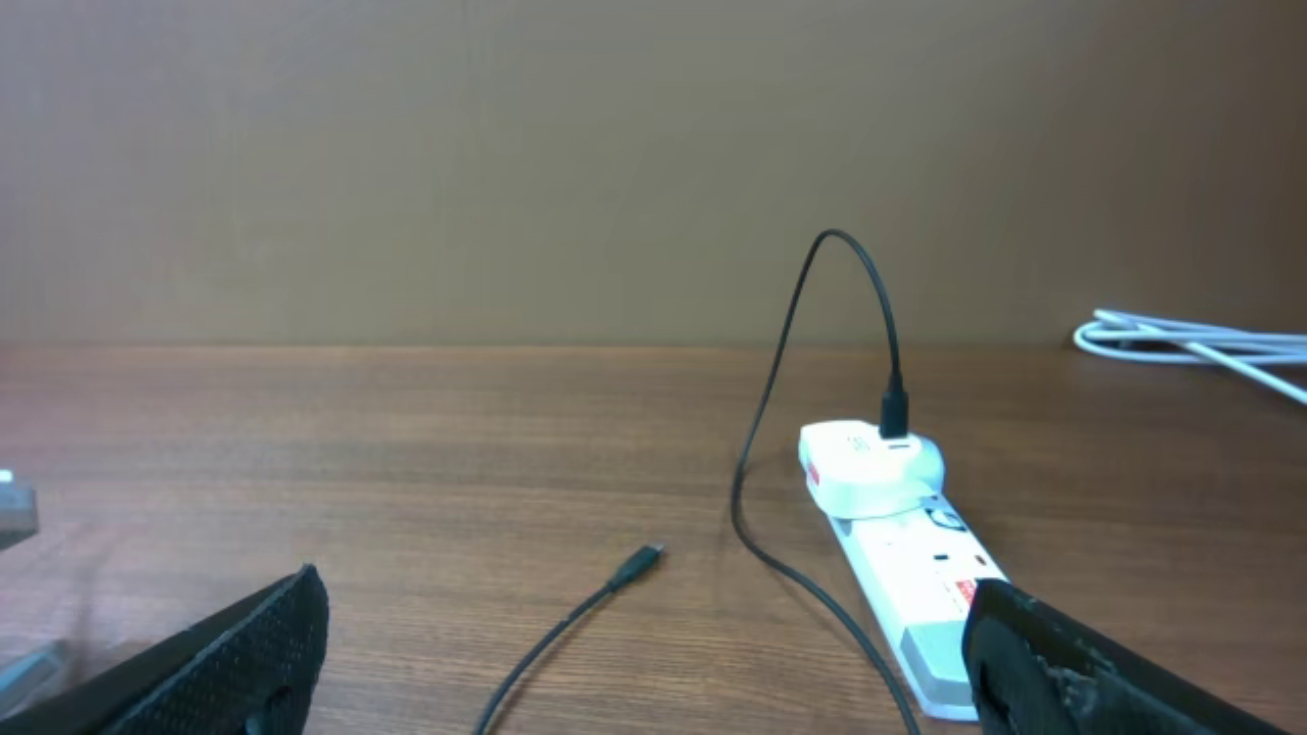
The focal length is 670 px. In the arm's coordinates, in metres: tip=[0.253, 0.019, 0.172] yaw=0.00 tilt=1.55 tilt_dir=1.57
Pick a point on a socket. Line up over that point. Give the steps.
Socket: at (909, 550)
Going straight down, the gripper lands: below the picture
Offset right in the picture: about 0.123 m
Offset up in the picture: about 0.187 m
Picture right, in the arm's axes = (cos(yaw), sin(yaw)) = (cos(0.00), sin(0.00)) = (1.000, 0.000)
Picture up, in the arm's axes = (-sin(yaw), cos(yaw)) = (0.000, 1.000)
Move = offset right * picture right + offset up * picture up = 0.123 * (1.000, 0.000) + 0.187 * (0.000, 1.000) = (0.123, 0.187) m
New position = tip + move = (0.253, 0.019) + (0.123, 0.187) = (0.376, 0.206) m
Length of the move = sqrt(0.123^2 + 0.187^2) = 0.224 m
Lined up before moving (within 0.02 m)? 0.224 >= 0.02, so no
